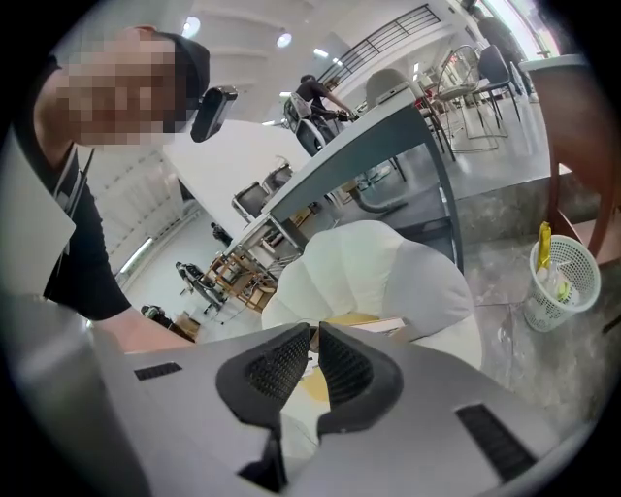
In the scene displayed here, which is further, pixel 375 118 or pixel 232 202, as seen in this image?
pixel 232 202

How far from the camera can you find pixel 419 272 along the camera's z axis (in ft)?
1.091

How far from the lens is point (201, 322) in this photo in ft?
11.904

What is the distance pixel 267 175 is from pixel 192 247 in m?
3.202

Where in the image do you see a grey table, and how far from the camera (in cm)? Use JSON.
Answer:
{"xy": [387, 145], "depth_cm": 27.9}

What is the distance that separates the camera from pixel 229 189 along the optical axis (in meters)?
2.492

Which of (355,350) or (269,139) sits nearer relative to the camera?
(355,350)

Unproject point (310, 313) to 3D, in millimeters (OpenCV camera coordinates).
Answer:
(-5, 346, 730)

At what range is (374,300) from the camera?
0.503 m

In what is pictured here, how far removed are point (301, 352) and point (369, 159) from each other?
414 mm

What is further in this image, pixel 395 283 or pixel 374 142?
pixel 395 283

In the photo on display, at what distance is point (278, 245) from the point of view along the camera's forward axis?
2840mm

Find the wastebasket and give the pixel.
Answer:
(557, 276)

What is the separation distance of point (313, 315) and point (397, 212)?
0.650 metres

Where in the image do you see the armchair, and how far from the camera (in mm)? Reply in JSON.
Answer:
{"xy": [387, 263], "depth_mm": 438}

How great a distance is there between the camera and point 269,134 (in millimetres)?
3527

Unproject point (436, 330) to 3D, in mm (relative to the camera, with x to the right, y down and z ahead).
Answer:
(316, 211, 272)

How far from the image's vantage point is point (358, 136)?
0.298m

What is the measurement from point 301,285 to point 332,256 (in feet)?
0.845

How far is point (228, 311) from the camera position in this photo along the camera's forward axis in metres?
3.038
